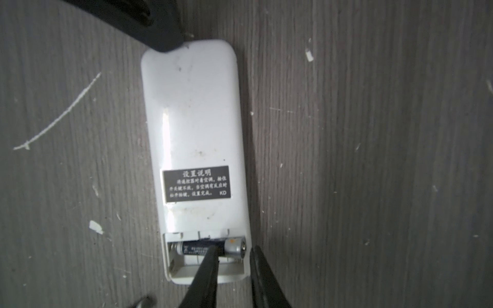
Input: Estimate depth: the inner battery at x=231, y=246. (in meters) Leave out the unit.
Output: 0.097
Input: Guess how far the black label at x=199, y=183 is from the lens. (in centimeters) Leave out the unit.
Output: 9.6
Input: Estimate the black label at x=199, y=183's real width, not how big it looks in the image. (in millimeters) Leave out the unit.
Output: 16
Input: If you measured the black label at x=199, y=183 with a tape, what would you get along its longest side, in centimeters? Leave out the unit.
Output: 3.6
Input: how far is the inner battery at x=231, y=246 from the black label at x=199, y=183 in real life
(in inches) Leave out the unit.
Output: 1.5
